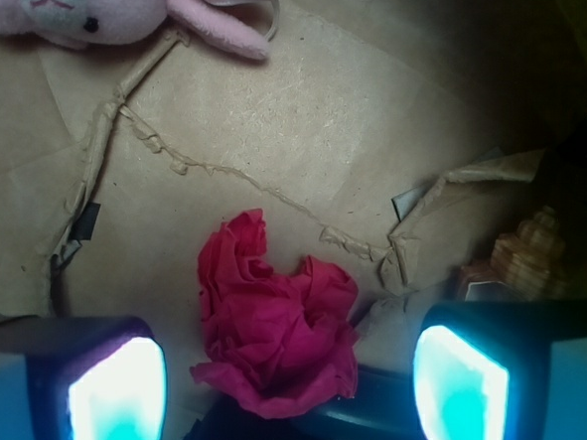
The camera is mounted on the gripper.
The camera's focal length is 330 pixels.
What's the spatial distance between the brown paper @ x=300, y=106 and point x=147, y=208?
2.5 inches
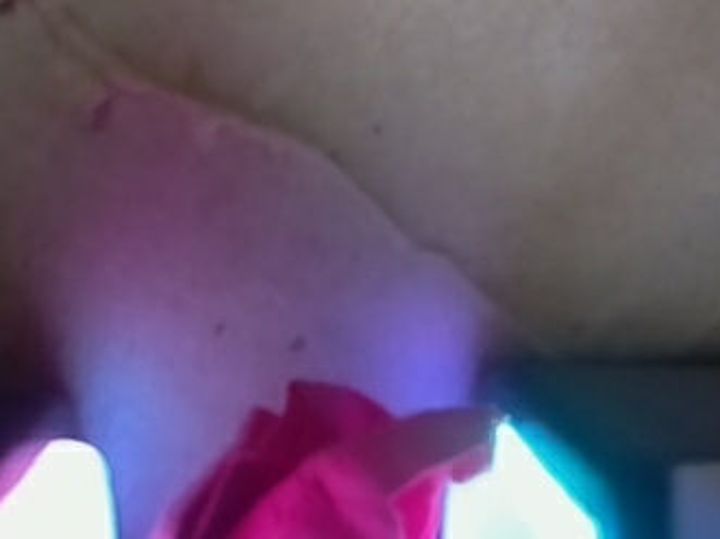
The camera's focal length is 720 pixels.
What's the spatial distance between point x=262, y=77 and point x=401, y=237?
0.7 inches
